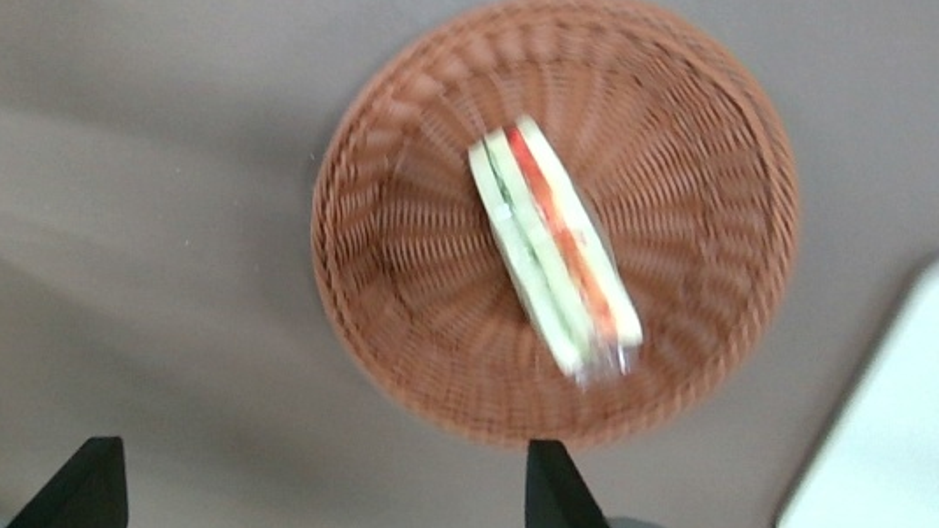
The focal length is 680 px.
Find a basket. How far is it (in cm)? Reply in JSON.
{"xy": [378, 309], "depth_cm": 46.7}
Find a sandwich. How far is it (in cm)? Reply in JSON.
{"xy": [553, 248], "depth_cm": 37.9}
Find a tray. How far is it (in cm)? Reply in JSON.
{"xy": [878, 486], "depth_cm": 51.1}
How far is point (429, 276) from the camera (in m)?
0.474
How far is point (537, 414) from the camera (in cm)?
47.0
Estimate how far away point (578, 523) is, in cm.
11.4
